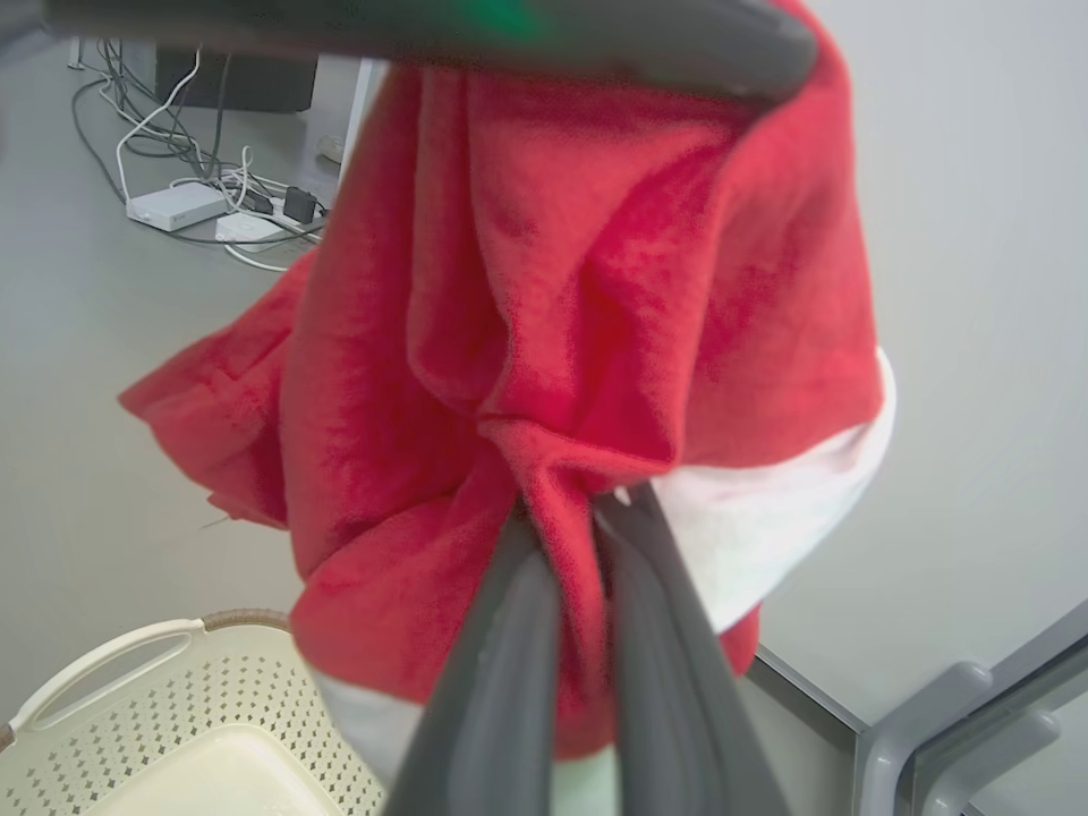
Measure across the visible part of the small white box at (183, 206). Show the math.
Physical span ≈ 18.0 cm
Endpoints: (135, 219), (224, 196)
Span in the image = √((224 − 135)² + (219 − 196)²) = 92 px
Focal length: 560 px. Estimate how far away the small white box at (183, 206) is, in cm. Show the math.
Distance = focal length × physical span ÷ span in the image = 560 × 18.0 ÷ 92 = 109.6 cm
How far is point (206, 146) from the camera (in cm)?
133.1
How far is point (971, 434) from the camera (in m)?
0.516
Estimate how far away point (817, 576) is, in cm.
63.5
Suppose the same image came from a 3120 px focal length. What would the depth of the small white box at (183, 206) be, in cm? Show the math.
Distance = focal length × physical span ÷ span in the image = 3120 × 18.0 ÷ 92 = 610.4 cm
